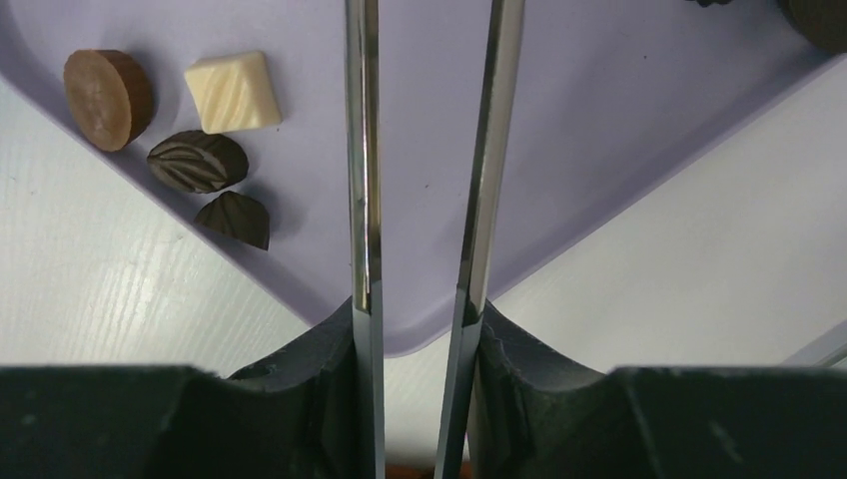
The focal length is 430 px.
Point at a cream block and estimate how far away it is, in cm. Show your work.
Pixel: (228, 80)
Opposite edges: (195, 104), (270, 82)
Size in pixels = √((270 − 195)² + (104 − 82)²) = 78 px
Physical size ≈ 2.7 cm
Depth = focal length × physical size ÷ size in pixels = 430 × 2.7 ÷ 78 = 14.9 cm
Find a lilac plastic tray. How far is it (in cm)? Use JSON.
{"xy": [651, 74], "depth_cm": 15.1}
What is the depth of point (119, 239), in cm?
20.6
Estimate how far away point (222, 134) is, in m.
0.17
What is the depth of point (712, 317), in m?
0.20
